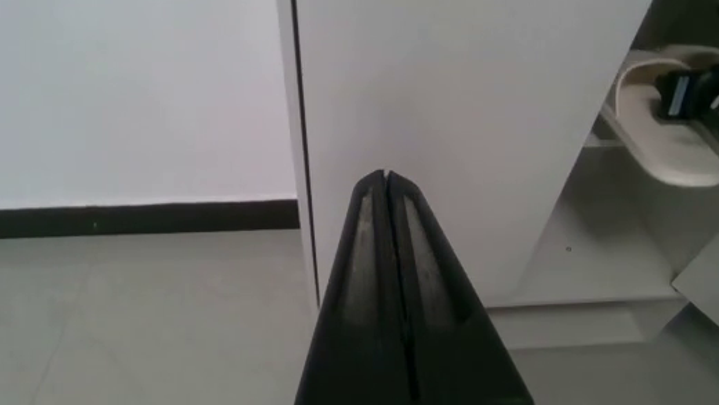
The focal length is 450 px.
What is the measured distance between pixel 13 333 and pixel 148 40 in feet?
1.503

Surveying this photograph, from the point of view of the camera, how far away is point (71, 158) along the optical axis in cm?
62.5

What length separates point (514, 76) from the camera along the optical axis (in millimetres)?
307

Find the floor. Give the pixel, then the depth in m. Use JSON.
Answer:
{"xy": [116, 325], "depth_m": 0.626}

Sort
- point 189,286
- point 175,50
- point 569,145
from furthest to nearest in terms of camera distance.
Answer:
point 189,286, point 175,50, point 569,145

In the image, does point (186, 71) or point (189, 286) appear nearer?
point (186, 71)

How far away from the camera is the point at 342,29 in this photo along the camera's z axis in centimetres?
27.2

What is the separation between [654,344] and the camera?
0.639 meters

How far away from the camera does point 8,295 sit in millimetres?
652

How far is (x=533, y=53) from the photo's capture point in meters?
0.296

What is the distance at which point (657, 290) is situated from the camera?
21.20 inches

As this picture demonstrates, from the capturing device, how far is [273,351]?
0.607 meters

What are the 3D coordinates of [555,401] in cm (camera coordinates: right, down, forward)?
(25.3, 25.8, 58.1)

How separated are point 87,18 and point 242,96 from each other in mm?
190

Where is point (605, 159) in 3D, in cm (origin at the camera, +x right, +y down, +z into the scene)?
(36.0, -6.3, 66.5)

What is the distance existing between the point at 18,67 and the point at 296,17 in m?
0.470

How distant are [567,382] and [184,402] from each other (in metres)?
0.503
